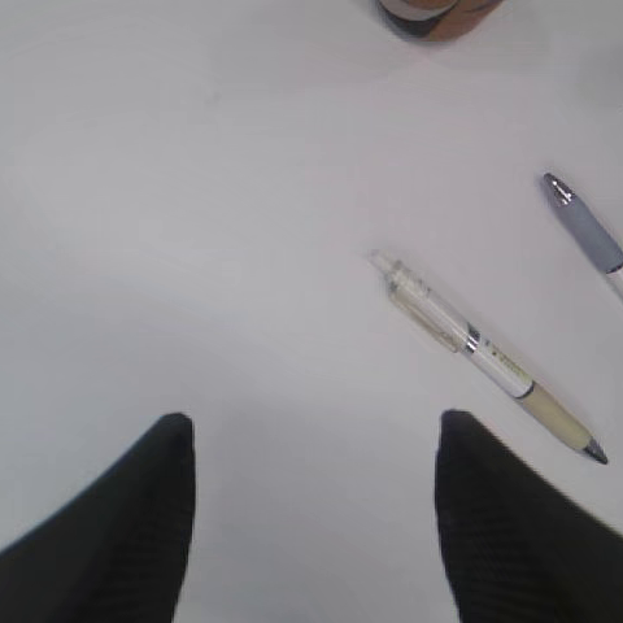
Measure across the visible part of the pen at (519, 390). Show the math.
Actual span ≈ 14.5 cm
Edge pixels: (370, 259), (602, 463)
Span in pixels = √((602 - 370)² + (463 - 259)²) = 309 px
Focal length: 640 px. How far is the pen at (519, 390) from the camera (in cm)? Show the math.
Distance from the camera = focal length × actual span / span in pixels = 640 × 14.5 / 309 = 30.0 cm
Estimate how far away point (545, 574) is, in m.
0.071
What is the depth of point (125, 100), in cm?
26.8
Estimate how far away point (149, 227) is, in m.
0.269
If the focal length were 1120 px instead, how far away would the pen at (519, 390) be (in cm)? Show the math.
Distance from the camera = focal length × actual span / span in pixels = 1120 × 14.5 / 309 = 52.6 cm
